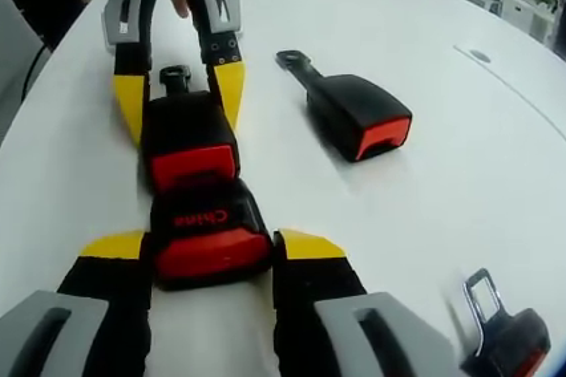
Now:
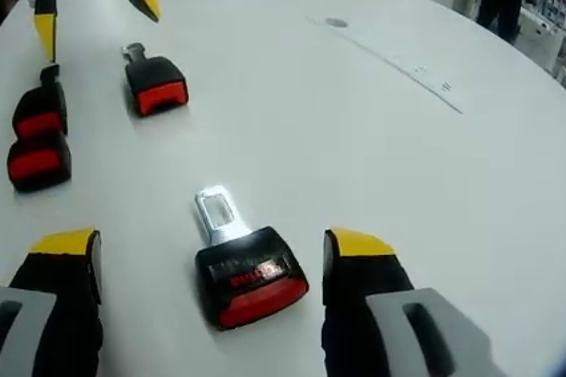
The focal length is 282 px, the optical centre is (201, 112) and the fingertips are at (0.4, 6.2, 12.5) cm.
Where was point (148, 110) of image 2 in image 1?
[363, 152]
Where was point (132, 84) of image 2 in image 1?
[345, 112]
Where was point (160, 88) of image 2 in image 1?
[387, 125]
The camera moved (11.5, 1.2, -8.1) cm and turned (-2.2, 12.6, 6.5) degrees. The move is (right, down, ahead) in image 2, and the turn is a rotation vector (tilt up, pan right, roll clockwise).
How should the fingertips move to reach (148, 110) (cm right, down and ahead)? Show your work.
Match in image 1: (363, 152)
Lens distortion: too large to triangulate
Estimated depth ≈ 25.0 cm
Right of the camera = (x - centre x) × depth / focal length = (148 - 201) × 25.0 / 282 = -4.7 cm
Down from the camera = (y - centre y) × depth / focal length = (110 - 112) × 25.0 / 282 = -0.2 cm
From the fingertips = (right, down, depth) - fingertips = (-4.7, -0.2, 25.0) - (0.4, 6.2, 12.5) = (-5.1, -6.4, 12.5) cm
Between the fingers? no
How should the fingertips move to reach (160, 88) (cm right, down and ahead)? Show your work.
Match in image 1: (387, 125)
Lens distortion: too large to triangulate
Estimated depth ≈ 24.5 cm
Right of the camera = (x - centre x) × depth / focal length = (160 - 201) × 24.5 / 282 = -3.6 cm
Down from the camera = (y - centre y) × depth / focal length = (88 - 112) × 24.5 / 282 = -2.1 cm
From the fingertips = (right, down, depth) - fingertips = (-3.6, -2.1, 24.5) - (0.4, 6.2, 12.5) = (-4.0, -8.3, 12.0) cm
Between the fingers? no
